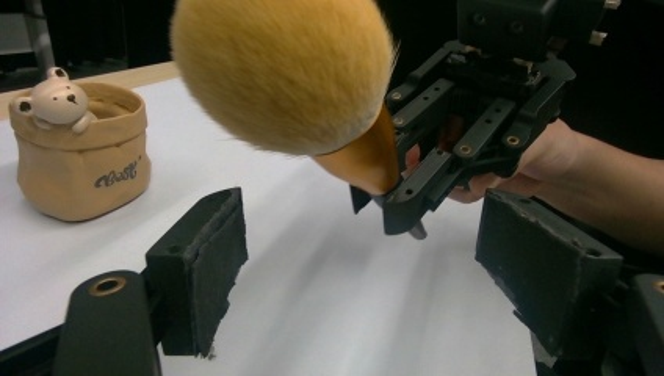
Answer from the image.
Query: Compare the depth of the surface at (22, 71) and the surface at (631, 251); which is closer to the camera? Answer in a sentence.
Result: Between the surface at (22, 71) and the surface at (631, 251), the one more in the foreground is the surface at (631, 251).
Query: Compare the depth of the surface at (412, 256) and the surface at (295, 94); which is closer to the camera? Answer in a sentence.
Result: Between the surface at (412, 256) and the surface at (295, 94), the one more in the foreground is the surface at (295, 94).
Query: Compare the depth of the surface at (122, 257) and the surface at (401, 285); which is closer to the camera? Answer in a sentence.
Result: Between the surface at (122, 257) and the surface at (401, 285), the one more in the foreground is the surface at (122, 257).
Query: The surface at (193, 72) — depth? Answer in a sentence.
Result: Seen from the camera, the surface at (193, 72) lies at a depth of 0.065 m.
Query: Estimate the distance that separates the surface at (22, 71) and the surface at (412, 256). Answer in a sentence.
Result: The straight-line distance between the surface at (22, 71) and the surface at (412, 256) is 2.045 m.
